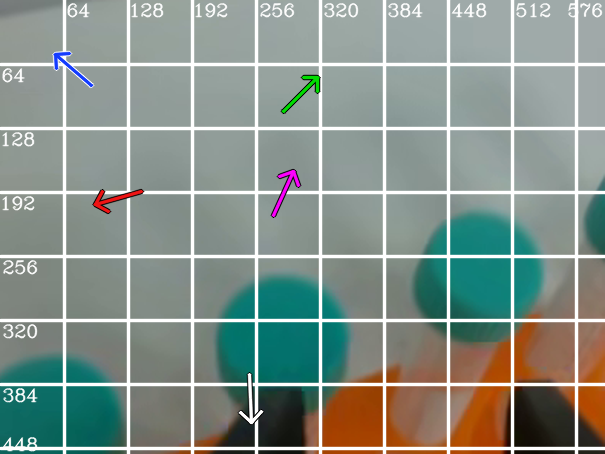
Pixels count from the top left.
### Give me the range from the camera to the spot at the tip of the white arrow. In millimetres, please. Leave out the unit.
104

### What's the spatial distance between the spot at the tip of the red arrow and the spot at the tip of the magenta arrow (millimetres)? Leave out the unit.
64

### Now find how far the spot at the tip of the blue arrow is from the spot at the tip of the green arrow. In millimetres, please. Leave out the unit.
94

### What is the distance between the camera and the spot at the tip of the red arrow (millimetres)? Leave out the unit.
251

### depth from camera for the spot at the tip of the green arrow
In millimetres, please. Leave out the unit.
280

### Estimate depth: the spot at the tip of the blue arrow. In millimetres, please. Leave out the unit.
280

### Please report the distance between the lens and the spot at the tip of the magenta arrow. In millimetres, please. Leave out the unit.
259

